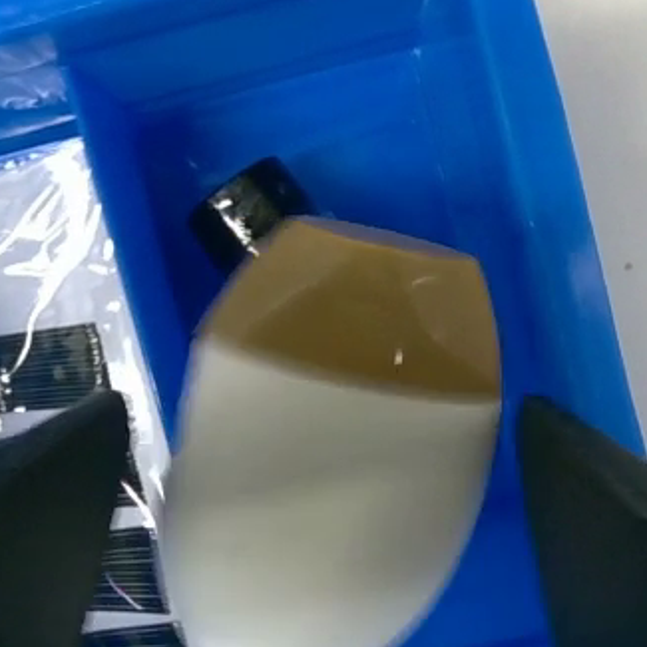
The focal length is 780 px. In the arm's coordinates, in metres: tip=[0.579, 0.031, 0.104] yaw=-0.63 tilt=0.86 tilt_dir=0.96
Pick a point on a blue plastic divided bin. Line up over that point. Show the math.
Blue plastic divided bin: pixel (347, 32)
Where the gripper would land: (338, 374)
Offset right in the image ≈ 0.004 m
Offset up in the image ≈ 0.087 m
Image right, in the arm's axes = (cos(yaw), sin(yaw)) = (cos(-0.63), sin(-0.63)) = (0.808, -0.589)
Image up, in the arm's axes = (-sin(yaw), cos(yaw)) = (0.589, 0.808)
Move = offset right * image right + offset up * image up = 0.004 * (0.808, -0.589) + 0.087 * (0.589, 0.808) = (0.054, 0.068) m
Target = tip + move = (0.579, 0.031) + (0.054, 0.068) = (0.633, 0.099) m
Distance to move = sqrt(0.054^2 + 0.068^2) = 0.087 m
Lined up before moving (within 0.02 m)? 0.087 >= 0.02, so no
